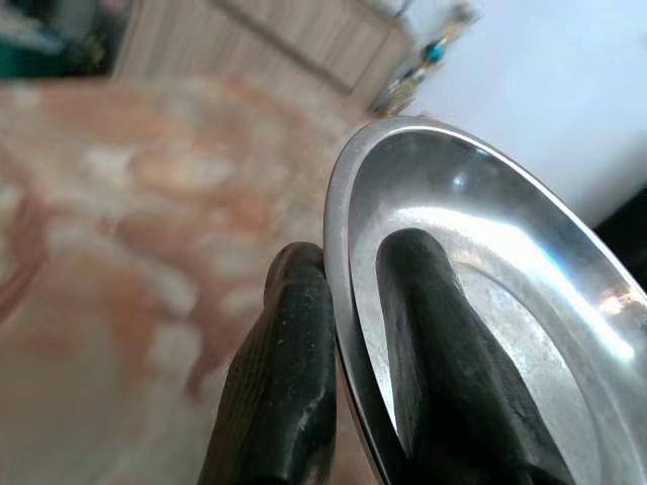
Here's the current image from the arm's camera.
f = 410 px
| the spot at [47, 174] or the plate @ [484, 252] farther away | the spot at [47, 174] |
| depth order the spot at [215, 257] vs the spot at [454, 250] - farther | the spot at [215, 257] |
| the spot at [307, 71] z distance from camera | 37.5 inches |
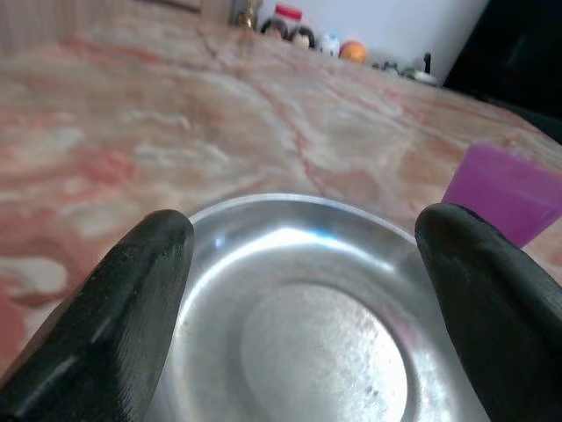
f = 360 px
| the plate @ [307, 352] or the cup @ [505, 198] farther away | the cup |
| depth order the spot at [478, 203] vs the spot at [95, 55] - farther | the spot at [95, 55] |
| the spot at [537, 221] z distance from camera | 8.7 inches |
